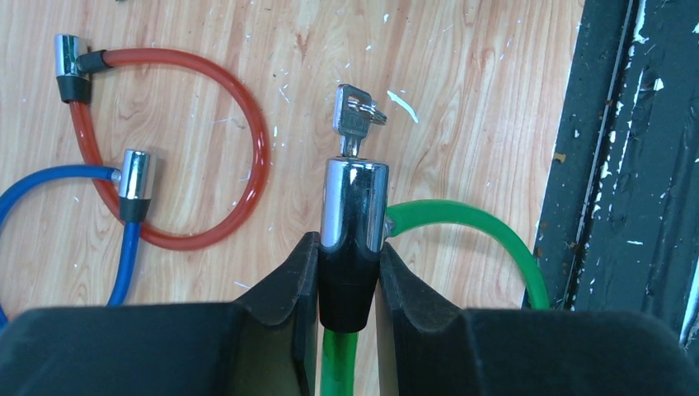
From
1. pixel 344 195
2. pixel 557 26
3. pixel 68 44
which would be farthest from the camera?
pixel 68 44

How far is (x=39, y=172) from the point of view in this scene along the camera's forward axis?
0.33 metres

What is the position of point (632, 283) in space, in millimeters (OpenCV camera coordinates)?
(182, 54, 231)

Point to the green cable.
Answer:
[478, 227]

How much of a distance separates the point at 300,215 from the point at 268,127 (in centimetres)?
7.9

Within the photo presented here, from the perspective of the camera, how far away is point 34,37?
0.36 metres

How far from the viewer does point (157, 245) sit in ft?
1.01

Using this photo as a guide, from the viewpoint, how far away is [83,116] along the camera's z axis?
1.092 feet

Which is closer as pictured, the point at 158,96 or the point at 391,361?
the point at 391,361

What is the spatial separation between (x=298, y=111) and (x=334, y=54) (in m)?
0.05

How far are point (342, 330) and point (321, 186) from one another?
0.577ft

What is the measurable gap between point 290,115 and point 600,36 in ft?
0.76

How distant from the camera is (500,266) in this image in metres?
0.25

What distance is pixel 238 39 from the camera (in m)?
0.31

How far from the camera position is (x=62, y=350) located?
32mm

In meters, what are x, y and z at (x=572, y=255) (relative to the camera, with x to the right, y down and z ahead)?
(0.151, 0.037, 0.246)

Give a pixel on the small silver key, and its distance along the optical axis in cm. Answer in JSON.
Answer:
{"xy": [352, 124], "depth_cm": 11.8}

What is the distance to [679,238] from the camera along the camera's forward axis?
0.739 ft

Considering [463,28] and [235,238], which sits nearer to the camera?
[463,28]
